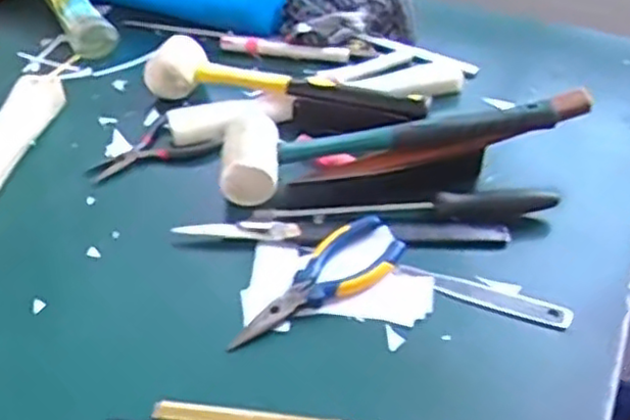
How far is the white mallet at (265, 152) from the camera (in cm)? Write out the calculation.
Edge pixels: (226, 140), (589, 112)
Actual size ≈ 31.6 cm
Size in pixels = √((589 − 226)² + (140 − 112)²) = 364 px
Focal length ≈ 730 px
Distance from the camera = focal length × actual size ÷ size in pixels = 730 × 31.6 ÷ 364 = 63.4 cm
